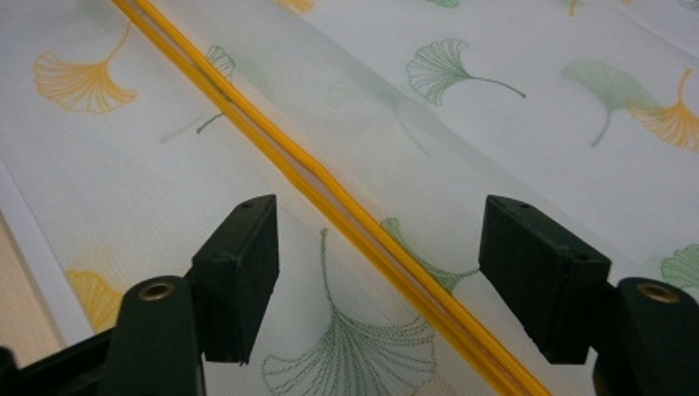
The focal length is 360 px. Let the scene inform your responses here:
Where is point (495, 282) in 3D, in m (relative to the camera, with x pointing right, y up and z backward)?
(0.037, -0.022, -0.090)

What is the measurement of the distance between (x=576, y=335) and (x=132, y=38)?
0.783 ft

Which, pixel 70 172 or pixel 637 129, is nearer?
pixel 70 172

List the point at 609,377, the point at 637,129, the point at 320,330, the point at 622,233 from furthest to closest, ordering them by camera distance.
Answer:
the point at 637,129 > the point at 622,233 > the point at 320,330 > the point at 609,377

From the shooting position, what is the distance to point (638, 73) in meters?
0.206

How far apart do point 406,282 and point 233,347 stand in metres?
0.079

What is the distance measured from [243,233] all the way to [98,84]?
16.0 cm

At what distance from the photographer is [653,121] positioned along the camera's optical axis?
18.8cm

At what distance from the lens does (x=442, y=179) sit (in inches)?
6.31

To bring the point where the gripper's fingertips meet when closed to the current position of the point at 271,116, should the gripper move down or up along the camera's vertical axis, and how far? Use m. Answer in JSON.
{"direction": "up", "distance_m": 0.046}

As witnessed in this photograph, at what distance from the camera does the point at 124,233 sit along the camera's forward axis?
140mm

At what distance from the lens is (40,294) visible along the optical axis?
0.127 m

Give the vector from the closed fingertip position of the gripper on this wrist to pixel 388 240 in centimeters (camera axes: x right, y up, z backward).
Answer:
(0.7, -1.0, -3.1)

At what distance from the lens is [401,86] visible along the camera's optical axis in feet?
0.622

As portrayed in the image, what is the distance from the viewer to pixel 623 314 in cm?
6.0

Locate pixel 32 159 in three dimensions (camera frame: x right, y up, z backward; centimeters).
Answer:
(-13.8, 1.7, -15.5)

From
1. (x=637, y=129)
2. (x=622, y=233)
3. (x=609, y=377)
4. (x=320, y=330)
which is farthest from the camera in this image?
(x=637, y=129)

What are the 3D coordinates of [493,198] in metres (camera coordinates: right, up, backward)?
(0.038, 0.000, -0.094)

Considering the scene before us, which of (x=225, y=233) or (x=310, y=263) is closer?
(x=225, y=233)

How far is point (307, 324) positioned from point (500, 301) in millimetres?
71

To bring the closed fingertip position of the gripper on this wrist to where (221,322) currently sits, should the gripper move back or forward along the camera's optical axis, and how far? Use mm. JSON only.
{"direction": "back", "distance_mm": 44}

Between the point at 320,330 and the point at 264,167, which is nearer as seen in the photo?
the point at 320,330

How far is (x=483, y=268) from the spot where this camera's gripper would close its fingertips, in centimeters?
3.4

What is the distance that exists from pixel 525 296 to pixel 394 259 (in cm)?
6.5

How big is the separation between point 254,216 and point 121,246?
86 millimetres

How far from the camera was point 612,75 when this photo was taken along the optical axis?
0.205m

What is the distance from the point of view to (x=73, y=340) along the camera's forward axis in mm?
120
